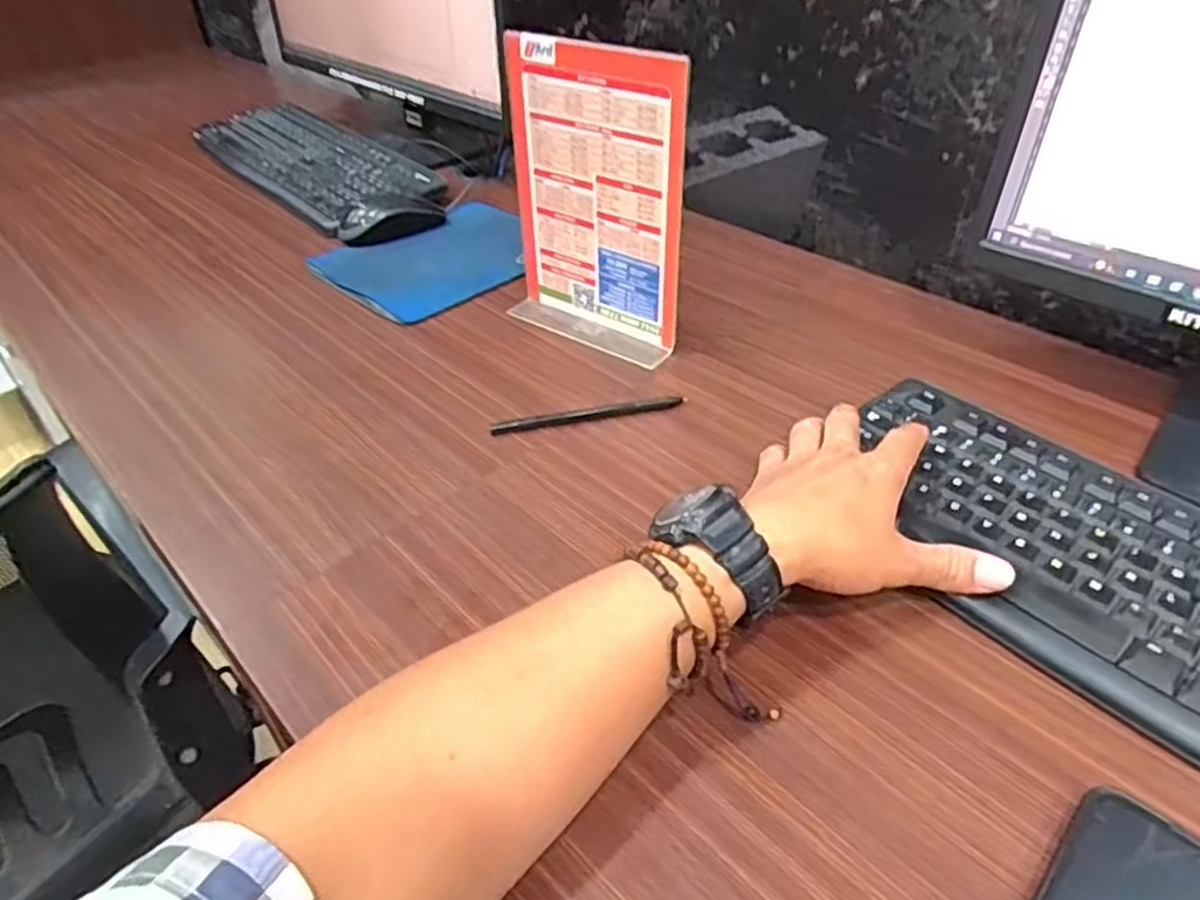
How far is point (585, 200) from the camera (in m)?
0.531
